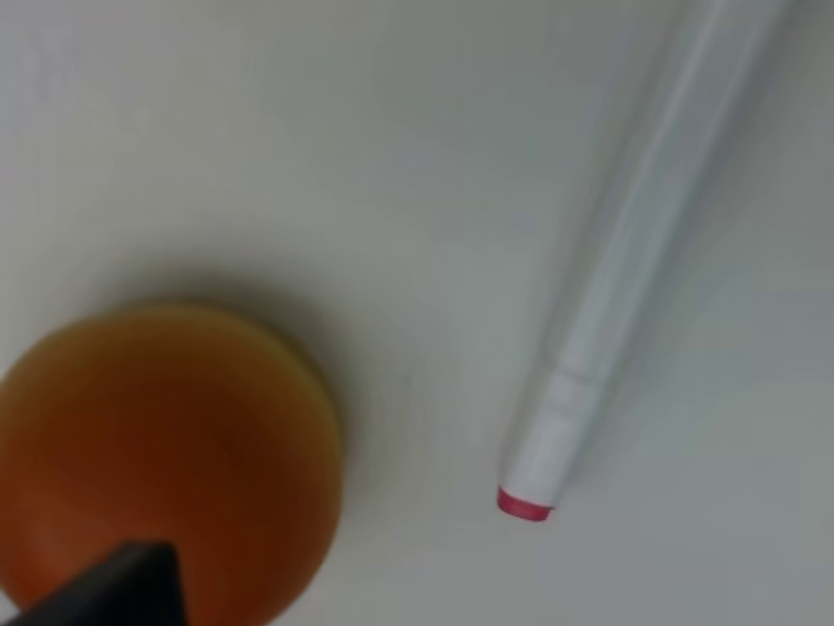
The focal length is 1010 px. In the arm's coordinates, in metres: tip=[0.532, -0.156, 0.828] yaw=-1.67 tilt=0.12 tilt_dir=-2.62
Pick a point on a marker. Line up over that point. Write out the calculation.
Marker: pixel (648, 240)
Where the gripper would land: (519, 238)
Error right in the image ≈ 0.026 m
Error up in the image ≈ 0.003 m
Image right, in the arm's axes = (cos(yaw), sin(yaw)) = (cos(-1.67), sin(-1.67)) = (-0.099, -0.995)
Image up, in the arm's axes = (-sin(yaw), cos(yaw)) = (0.995, -0.099)
Move = error right × image right + error up × image up = 0.026 × (-0.099, -0.995) + 0.003 × (0.995, -0.099) = (0.000, -0.026) m
Target = tip + move = (0.532, -0.156) + (0.000, -0.026) = (0.532, -0.182) m
Length of the move = √(0.000² + (-0.026)²) = 0.026 m
Lined up already (within 0.02 m)? 0.026 ≥ 0.02, so no
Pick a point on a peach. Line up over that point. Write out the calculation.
Peach: pixel (161, 465)
Where the gripper would land: (519, 238)
Error right in the image ≈ -0.064 m
Error up in the image ≈ -0.018 m
Image right, in the arm's axes = (cos(yaw), sin(yaw)) = (cos(-1.67), sin(-1.67)) = (-0.099, -0.995)
Image up, in the arm's axes = (-sin(yaw), cos(yaw)) = (0.995, -0.099)
Move = error right × image right + error up × image up = -0.064 × (-0.099, -0.995) + (-0.018) × (0.995, -0.099) = (-0.012, 0.065) m
Target = tip + move = (0.532, -0.156) + (-0.012, 0.065) = (0.520, -0.091) m
Length of the move = √((-0.012)² + 0.065²) = 0.066 m
Lined up already (within 0.02 m)? 0.066 ≥ 0.02, so no
